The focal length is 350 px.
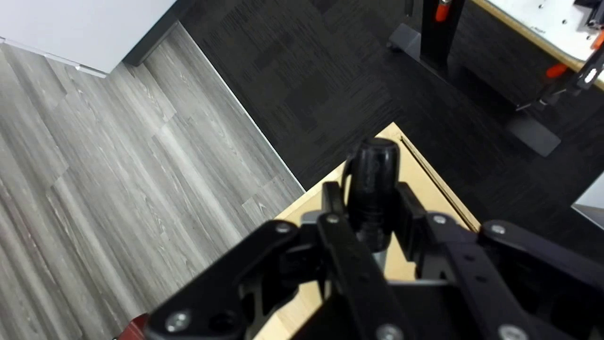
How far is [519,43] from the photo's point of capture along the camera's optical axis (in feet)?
4.02

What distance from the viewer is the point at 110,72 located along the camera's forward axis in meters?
1.74

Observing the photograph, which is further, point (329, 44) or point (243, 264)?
point (329, 44)

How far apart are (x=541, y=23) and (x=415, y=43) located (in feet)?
2.53

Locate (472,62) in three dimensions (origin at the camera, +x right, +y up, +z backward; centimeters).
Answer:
(61.9, 39.9, -127.1)

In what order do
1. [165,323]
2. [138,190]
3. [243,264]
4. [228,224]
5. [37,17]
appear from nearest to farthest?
1. [165,323]
2. [243,264]
3. [37,17]
4. [228,224]
5. [138,190]

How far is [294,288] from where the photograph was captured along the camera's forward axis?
0.402 feet

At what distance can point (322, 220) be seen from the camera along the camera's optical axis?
0.13m

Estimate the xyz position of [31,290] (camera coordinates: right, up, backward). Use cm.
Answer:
(-149.9, -65.8, -190.9)

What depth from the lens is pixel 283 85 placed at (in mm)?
1478

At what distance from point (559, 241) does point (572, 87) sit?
92.5 cm

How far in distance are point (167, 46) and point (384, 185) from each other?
1.74 meters

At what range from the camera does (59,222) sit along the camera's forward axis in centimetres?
184.9

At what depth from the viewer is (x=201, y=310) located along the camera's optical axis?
8.3 cm

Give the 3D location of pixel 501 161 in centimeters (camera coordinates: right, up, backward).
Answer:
(70.7, 3.4, -124.1)

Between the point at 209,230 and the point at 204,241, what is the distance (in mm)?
58

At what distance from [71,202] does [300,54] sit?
4.665 ft

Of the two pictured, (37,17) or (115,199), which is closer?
(37,17)

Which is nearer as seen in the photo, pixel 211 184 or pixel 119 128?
pixel 211 184

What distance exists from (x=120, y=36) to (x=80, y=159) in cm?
72.1

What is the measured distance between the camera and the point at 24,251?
6.320 ft

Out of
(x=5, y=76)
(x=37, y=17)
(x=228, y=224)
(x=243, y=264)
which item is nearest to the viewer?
(x=243, y=264)

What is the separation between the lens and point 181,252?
1627 millimetres
